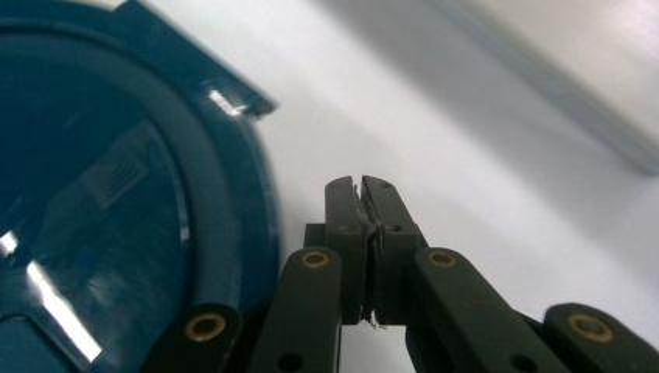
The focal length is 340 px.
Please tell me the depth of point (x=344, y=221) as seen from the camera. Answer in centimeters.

Approx. 8.3 cm.

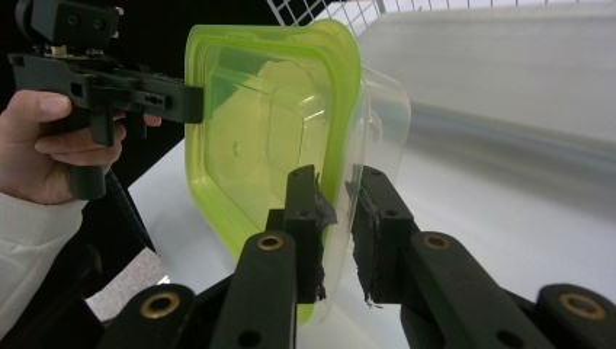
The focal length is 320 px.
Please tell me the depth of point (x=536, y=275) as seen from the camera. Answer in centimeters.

Approx. 18.6 cm.

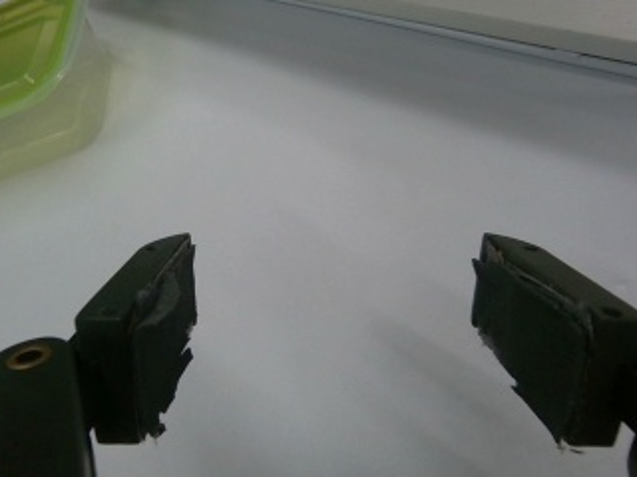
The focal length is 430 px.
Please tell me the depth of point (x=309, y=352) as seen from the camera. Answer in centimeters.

Approx. 16.0 cm.

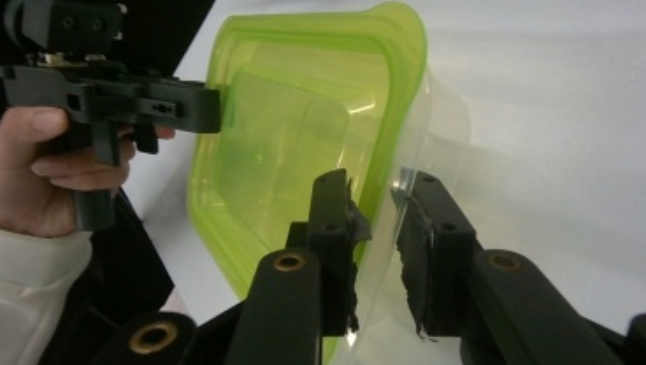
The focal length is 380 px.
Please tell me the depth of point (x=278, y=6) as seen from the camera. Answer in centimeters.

Approx. 34.6 cm.

